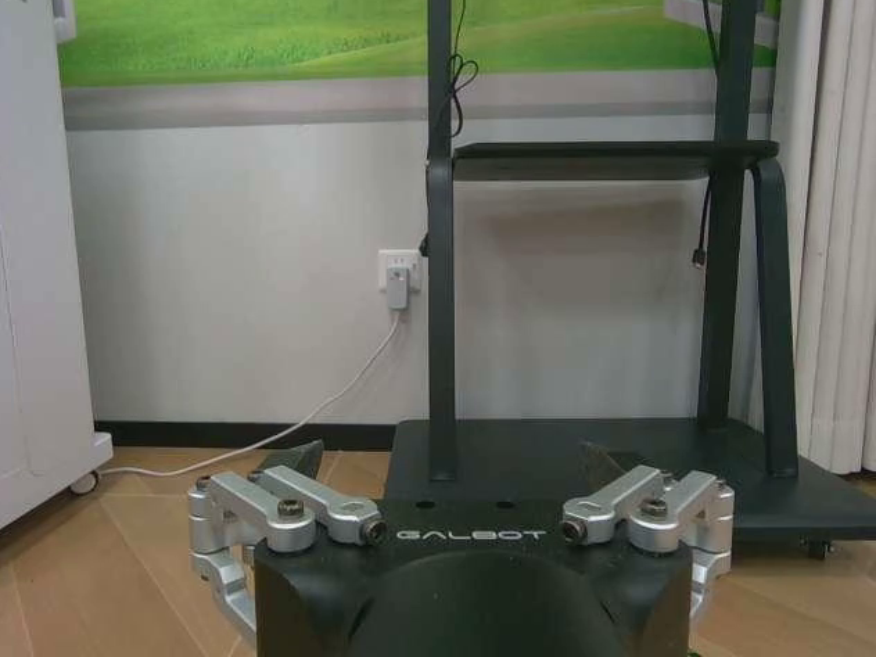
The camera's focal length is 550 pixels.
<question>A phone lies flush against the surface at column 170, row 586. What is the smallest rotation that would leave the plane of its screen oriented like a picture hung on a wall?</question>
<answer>90°</answer>
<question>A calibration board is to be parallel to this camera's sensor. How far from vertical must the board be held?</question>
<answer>9°</answer>
